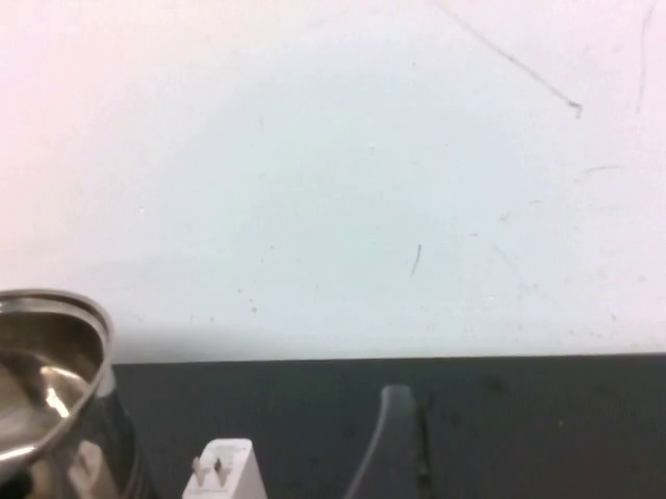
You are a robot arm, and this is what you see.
the spot at pixel (129, 136) depth from viewpoint ... 48 centimeters
nearest pick (the spot at pixel (376, 208), the spot at pixel (245, 318)) ... the spot at pixel (376, 208)
distance from camera to the spot at pixel (29, 80) ... 48 centimeters
nearest pick (the spot at pixel (404, 469), the spot at pixel (664, 410)) ... the spot at pixel (404, 469)
3D distance between the spot at pixel (664, 410) and the spot at pixel (245, 318) ... 33 centimeters
Euclidean distance the spot at pixel (404, 469) to the spot at pixel (376, 208) ... 40 centimeters
